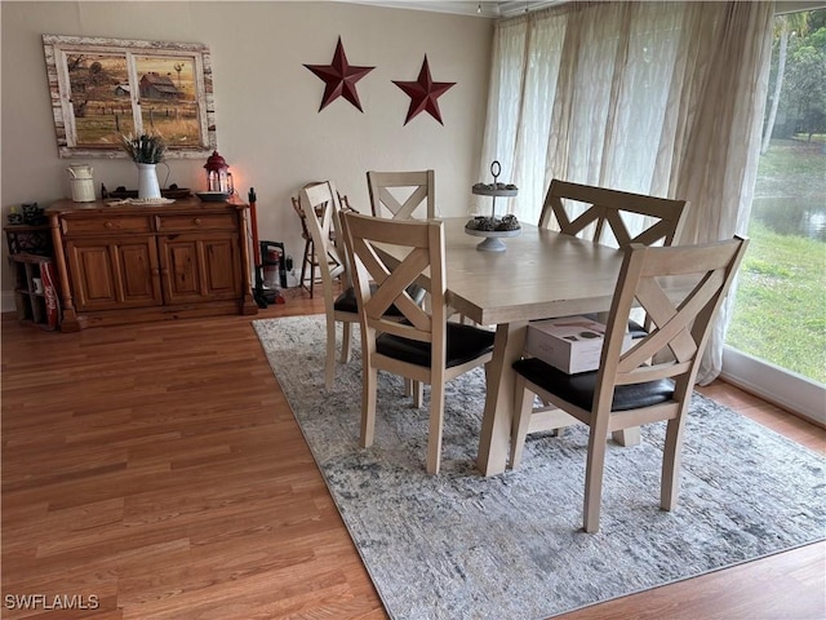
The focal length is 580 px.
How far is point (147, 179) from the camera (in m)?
3.988
